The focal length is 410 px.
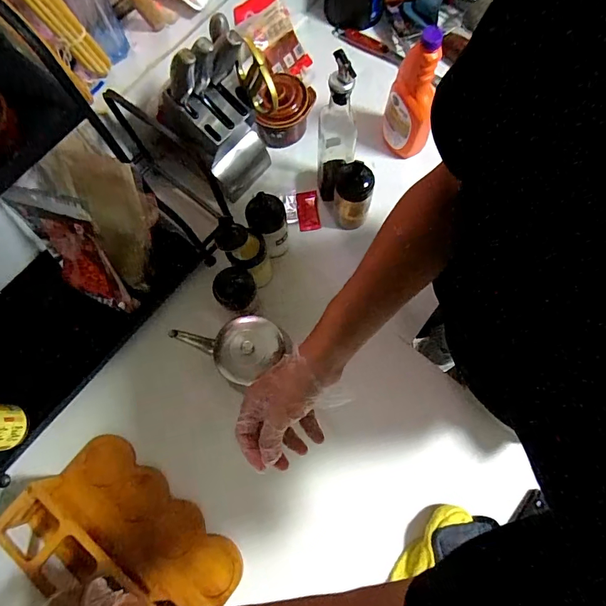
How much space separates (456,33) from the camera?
2.719 feet

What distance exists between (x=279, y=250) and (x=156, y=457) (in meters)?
0.401

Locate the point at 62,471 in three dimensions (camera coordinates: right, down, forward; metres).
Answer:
(-0.392, 0.275, 0.660)

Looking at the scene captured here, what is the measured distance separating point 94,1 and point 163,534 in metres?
0.799

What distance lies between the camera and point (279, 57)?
32.20 inches

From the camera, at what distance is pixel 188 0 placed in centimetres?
68.2

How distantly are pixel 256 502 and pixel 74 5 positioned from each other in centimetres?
79.1

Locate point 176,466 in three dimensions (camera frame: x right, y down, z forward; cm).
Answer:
(-20.4, 26.2, 65.1)

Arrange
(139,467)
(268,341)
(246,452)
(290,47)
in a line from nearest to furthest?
(246,452)
(268,341)
(139,467)
(290,47)

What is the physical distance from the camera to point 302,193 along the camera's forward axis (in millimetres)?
776

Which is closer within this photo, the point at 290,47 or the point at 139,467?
the point at 139,467

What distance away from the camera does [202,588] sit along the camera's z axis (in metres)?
0.596

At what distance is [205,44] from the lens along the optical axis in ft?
1.551

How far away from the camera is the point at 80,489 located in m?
0.631

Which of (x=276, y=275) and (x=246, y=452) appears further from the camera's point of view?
(x=276, y=275)

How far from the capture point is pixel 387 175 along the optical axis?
77.2 cm

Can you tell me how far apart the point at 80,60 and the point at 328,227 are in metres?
0.475

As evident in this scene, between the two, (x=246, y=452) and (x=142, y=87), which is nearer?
(x=246, y=452)

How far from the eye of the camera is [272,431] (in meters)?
0.383

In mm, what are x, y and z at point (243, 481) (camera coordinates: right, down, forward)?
(-94, 285, 647)

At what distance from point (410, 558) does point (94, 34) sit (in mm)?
941

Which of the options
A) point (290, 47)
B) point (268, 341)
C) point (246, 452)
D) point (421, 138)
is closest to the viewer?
point (246, 452)

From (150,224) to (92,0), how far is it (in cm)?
33.1
